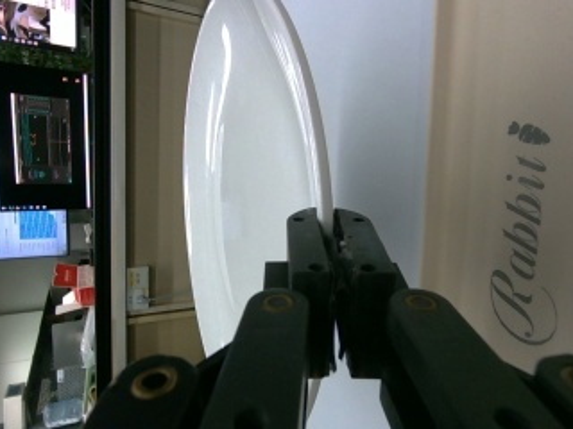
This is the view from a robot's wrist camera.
**Which lies at the greater depth: the point at x=54, y=68 or the point at x=527, y=20?**
the point at x=54, y=68

**Where along the depth axis is the point at x=552, y=79, counting from the camera?**
16.5 cm

**How far is the point at x=136, y=176 from where the picture was taken?**
144.3 cm

**Camera distance of the point at x=282, y=143?**
17.7 cm

**How far into the scene is the point at x=324, y=295, counting from the camera?**
8.0 cm

**Using depth, how far is the point at x=324, y=295 from the point at x=572, y=34?**
16.3 cm

**Tell me how far into the scene the point at x=572, y=34 sits, measured from the camera.**
15.8 cm

